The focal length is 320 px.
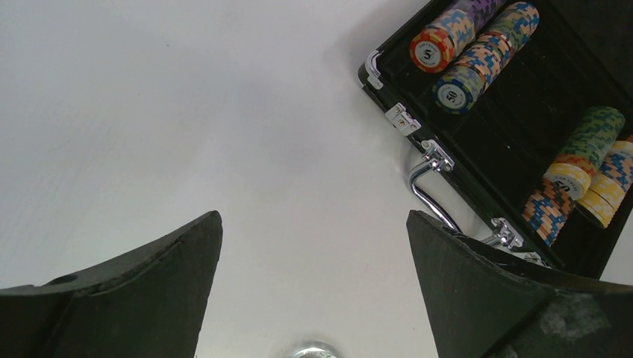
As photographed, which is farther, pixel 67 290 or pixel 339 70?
pixel 339 70

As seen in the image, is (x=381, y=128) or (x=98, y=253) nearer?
(x=98, y=253)

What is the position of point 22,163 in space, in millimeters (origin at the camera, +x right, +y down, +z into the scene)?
(-200, -11, 214)

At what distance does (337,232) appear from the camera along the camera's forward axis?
0.894ft

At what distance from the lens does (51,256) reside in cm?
21.1

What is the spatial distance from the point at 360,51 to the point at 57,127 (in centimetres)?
25.6

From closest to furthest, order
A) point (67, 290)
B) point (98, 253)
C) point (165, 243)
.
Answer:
1. point (67, 290)
2. point (165, 243)
3. point (98, 253)

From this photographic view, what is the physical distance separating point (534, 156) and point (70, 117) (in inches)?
16.20

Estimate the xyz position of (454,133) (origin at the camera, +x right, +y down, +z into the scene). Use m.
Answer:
(0.127, -0.043, 0.296)

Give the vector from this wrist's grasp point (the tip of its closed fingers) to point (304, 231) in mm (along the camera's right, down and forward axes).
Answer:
(-10, 24, 114)

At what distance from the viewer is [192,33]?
263mm

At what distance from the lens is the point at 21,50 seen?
225 millimetres

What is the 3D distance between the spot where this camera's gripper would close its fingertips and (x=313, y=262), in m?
0.123

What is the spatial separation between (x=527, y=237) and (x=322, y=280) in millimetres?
184

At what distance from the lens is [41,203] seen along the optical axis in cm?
21.4

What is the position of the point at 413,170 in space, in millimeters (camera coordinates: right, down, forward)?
(85, -9, 284)

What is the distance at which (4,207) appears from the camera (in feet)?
0.682

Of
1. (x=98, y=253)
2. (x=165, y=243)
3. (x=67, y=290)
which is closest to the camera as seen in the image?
(x=67, y=290)

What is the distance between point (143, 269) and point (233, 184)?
173 millimetres

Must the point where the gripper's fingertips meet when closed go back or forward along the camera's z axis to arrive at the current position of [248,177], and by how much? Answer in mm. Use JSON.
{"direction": "forward", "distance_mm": 108}

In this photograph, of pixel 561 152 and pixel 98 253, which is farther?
pixel 561 152

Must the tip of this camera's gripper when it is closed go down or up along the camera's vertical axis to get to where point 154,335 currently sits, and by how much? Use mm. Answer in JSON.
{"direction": "down", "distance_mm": 25}

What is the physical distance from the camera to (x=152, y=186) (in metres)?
0.236

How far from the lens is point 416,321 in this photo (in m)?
0.280

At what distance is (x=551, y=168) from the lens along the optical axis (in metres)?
0.318

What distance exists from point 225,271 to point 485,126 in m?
0.280

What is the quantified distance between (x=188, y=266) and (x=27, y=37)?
24.0 cm
